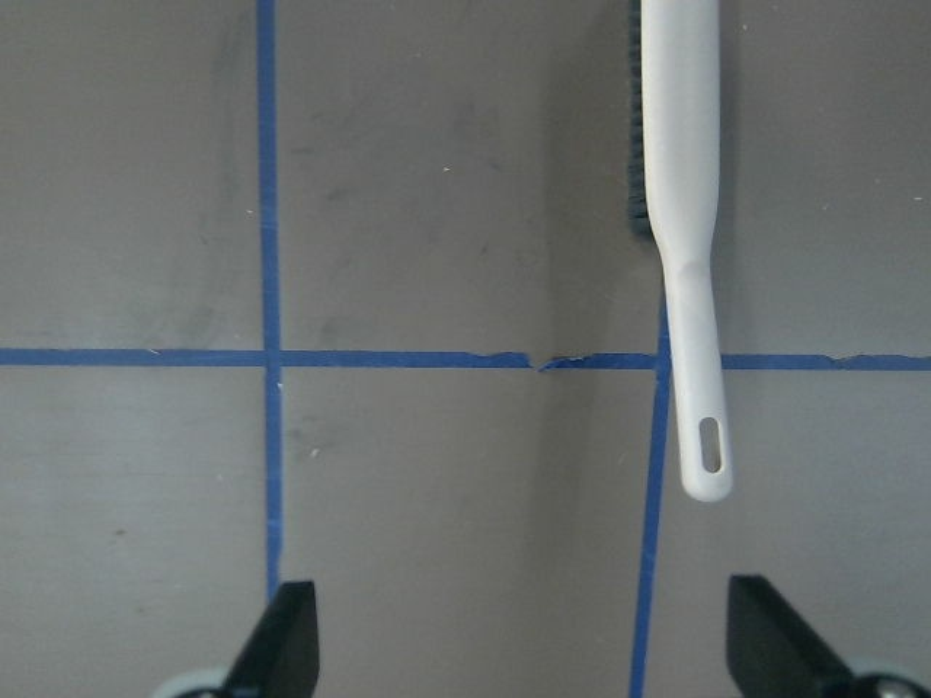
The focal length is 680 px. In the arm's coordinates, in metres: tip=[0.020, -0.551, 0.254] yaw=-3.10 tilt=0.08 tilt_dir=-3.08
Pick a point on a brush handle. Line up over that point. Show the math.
Brush handle: pixel (703, 428)
Going straight down, the gripper lands at: (458, 405)
Offset right in the picture ≈ 0.127 m
Offset up in the picture ≈ -0.006 m
Picture right, in the arm's axes = (cos(yaw), sin(yaw)) = (cos(-3.10), sin(-3.10)) = (-0.999, -0.042)
Picture up, in the arm's axes = (-sin(yaw), cos(yaw)) = (0.042, -0.999)
Move = offset right · picture right + offset up · picture up = 0.127 · (-0.999, -0.042) + (-0.006) · (0.042, -0.999) = (-0.127, 0.001) m
New position = tip + move = (0.020, -0.551) + (-0.127, 0.001) = (-0.107, -0.550) m
Length of the move = √((-0.127)² + 0.001²) = 0.127 m
Lined up before moving (within 0.02 m)? 0.127 ≥ 0.02, so no
